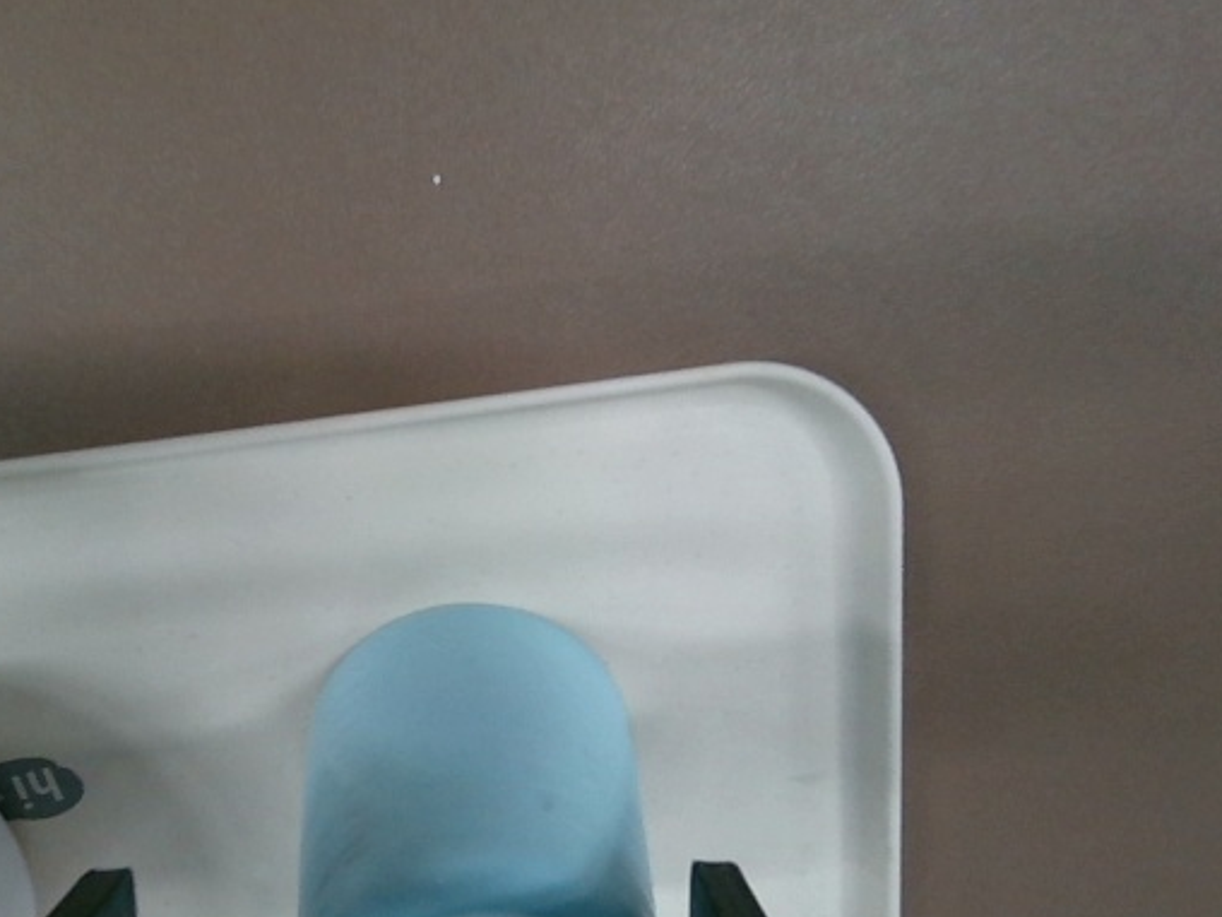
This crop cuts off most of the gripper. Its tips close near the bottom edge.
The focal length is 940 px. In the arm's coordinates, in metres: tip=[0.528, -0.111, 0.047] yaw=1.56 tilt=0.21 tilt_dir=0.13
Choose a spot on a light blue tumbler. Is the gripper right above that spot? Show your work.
Light blue tumbler: pixel (470, 870)
Going straight down, the gripper lands at: (418, 883)
Offset right in the image ≈ 0.009 m
Offset up in the image ≈ 0.023 m
Image right, in the arm's axes = (cos(yaw), sin(yaw)) = (cos(1.56), sin(1.56)) = (0.011, 1.000)
Image up, in the arm's axes = (-sin(yaw), cos(yaw)) = (-1.000, 0.011)
Move = offset right × image right + offset up × image up = 0.009 × (0.011, 1.000) + 0.023 × (-1.000, 0.011) = (-0.023, 0.009) m
Target = tip + move = (0.528, -0.111) + (-0.023, 0.009) = (0.505, -0.102) m
Length of the move = √((-0.023)² + 0.009²) = 0.025 m
Lined up (within 0.02 m)? 0.025 ≥ 0.02, so no
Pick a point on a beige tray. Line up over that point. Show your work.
Beige tray: pixel (662, 484)
Going straight down, the gripper lands at: (418, 883)
Offset right in the image ≈ 0.053 m
Offset up in the image ≈ 0.058 m
Image right, in the arm's axes = (cos(yaw), sin(yaw)) = (cos(1.56), sin(1.56)) = (0.011, 1.000)
Image up, in the arm's axes = (-sin(yaw), cos(yaw)) = (-1.000, 0.011)
Move = offset right × image right + offset up × image up = 0.053 × (0.011, 1.000) + 0.058 × (-1.000, 0.011) = (-0.057, 0.054) m
Target = tip + move = (0.528, -0.111) + (-0.057, 0.054) = (0.471, -0.057) m
Length of the move = √((-0.057)² + 0.054²) = 0.079 m
Lined up to begin with (within 0.02 m)? 0.079 ≥ 0.02, so no
